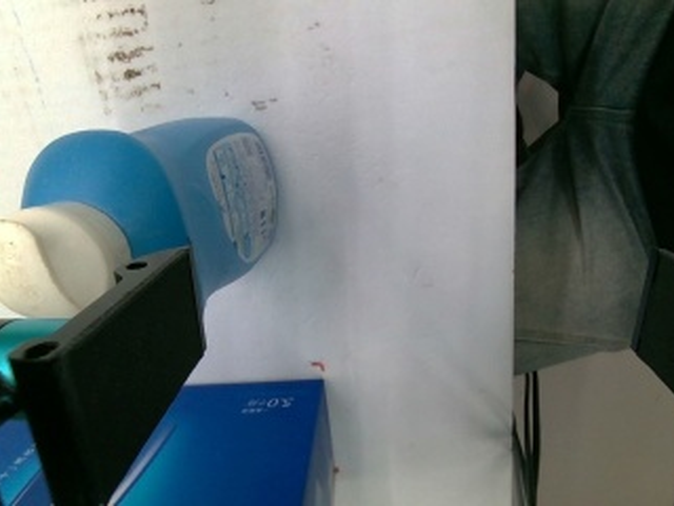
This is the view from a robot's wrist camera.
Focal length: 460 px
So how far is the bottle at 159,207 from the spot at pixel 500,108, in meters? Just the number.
0.223
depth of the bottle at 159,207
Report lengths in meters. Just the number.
0.150
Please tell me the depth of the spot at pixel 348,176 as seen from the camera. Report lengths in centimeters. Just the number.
30.4
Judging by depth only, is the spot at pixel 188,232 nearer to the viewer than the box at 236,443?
Yes
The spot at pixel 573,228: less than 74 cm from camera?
Yes
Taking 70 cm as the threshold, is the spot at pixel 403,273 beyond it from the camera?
No
